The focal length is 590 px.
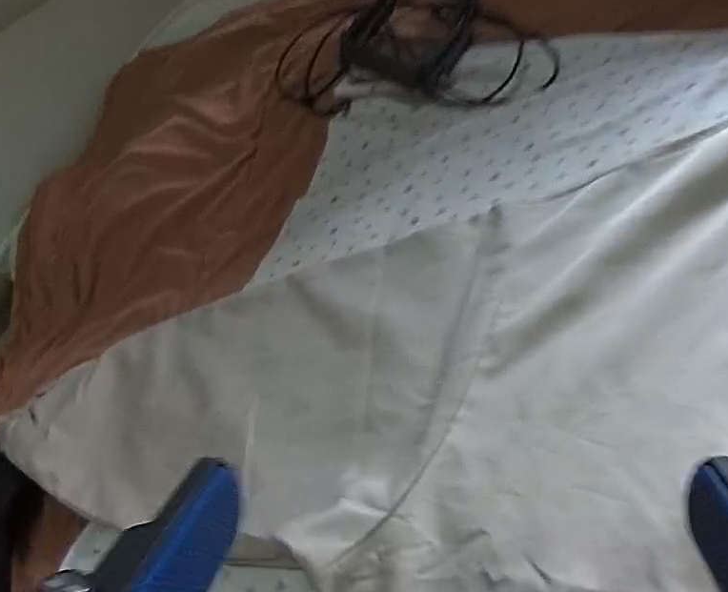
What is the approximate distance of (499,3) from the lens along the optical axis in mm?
600

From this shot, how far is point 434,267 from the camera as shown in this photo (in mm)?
433

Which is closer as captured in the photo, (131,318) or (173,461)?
(173,461)

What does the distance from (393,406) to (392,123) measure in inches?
15.25

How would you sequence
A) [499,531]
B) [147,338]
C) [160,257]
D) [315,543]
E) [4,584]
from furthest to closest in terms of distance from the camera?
[160,257] > [147,338] > [4,584] > [315,543] > [499,531]

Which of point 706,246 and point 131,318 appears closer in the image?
point 706,246

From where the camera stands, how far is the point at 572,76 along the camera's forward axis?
0.542 meters

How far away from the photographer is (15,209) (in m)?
0.894

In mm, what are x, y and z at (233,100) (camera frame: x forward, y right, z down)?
(735, -177, -254)

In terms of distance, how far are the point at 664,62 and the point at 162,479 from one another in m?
0.568

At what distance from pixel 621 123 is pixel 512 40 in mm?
200

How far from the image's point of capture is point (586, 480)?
0.806ft

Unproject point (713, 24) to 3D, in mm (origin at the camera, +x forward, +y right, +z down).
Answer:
(483, 349, -287)

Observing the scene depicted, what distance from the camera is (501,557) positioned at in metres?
0.235

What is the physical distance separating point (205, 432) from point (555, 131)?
386 millimetres

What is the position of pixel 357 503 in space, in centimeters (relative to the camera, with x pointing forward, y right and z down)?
(28.8, -0.5, 10.5)

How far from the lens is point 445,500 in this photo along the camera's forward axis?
0.890ft

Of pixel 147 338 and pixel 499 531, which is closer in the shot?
pixel 499 531

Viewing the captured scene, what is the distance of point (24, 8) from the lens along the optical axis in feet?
3.167

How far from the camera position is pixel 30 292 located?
77.6 cm

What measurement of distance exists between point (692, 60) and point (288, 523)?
518mm

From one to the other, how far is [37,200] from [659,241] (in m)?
0.875

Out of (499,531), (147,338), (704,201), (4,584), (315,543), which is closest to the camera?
(499,531)
